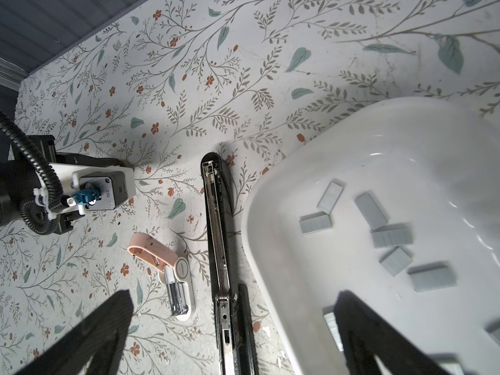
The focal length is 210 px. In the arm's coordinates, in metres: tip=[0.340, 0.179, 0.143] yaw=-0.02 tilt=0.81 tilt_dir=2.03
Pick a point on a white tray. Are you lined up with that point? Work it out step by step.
White tray: at (400, 155)
Where the gripper would land if it went straight down: (280, 270)
Offset right in the image ~ 0.101 m
Offset up in the image ~ 0.087 m
Image right, in the arm's axes = (cos(yaw), sin(yaw)) = (cos(-0.02), sin(-0.02)) = (1.000, -0.020)
Image up, in the arm's axes = (-sin(yaw), cos(yaw)) = (0.020, 1.000)
Move = offset right * image right + offset up * image up = 0.101 * (1.000, -0.020) + 0.087 * (0.020, 1.000) = (0.103, 0.085) m
Goal = tip + move = (0.340, 0.179) + (0.103, 0.085) = (0.443, 0.264) m
Length of the move = sqrt(0.103**2 + 0.085**2) = 0.134 m
Lined up (within 0.02 m)? 0.134 >= 0.02, so no
